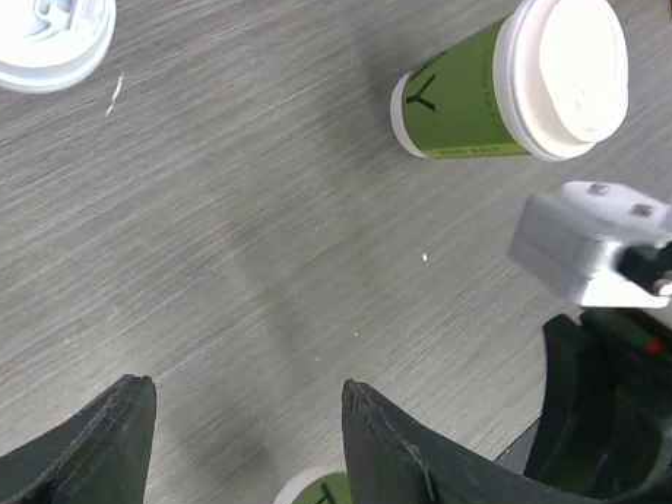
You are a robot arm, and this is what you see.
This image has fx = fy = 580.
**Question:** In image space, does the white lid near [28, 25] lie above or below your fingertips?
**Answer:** Above.

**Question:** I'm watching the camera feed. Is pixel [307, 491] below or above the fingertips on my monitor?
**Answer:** Below.

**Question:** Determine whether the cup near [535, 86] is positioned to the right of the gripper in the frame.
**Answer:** Yes.

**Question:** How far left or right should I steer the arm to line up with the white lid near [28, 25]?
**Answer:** Left 10.3 cm.

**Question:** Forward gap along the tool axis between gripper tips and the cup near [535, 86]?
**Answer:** About 18.9 cm.

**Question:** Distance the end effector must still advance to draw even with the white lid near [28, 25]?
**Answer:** About 19.6 cm.

